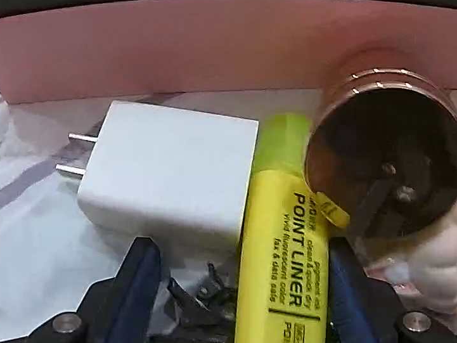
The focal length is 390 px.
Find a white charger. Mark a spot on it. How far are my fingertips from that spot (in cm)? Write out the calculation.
Where the fingertips would meet: at (234, 248), depth ≈ 13.1 cm
White charger: at (165, 174), depth ≈ 11.2 cm
Forward = object depth - fingertip depth = 11.2 - 13.1 = -1.9 cm
Right of the fingertips ≈ -2.0 cm
Down from the fingertips ≈ -2.7 cm
Distance = sqrt(forward^2 + right^2 + down^2) = sqrt((-1.9)^2 + (-2.0)^2 + (-2.7)^2) = 3.9 cm
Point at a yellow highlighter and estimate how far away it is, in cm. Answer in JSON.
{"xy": [284, 257], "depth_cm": 9.8}
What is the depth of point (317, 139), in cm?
9.8
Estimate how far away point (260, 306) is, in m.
0.091
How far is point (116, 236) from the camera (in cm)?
12.0
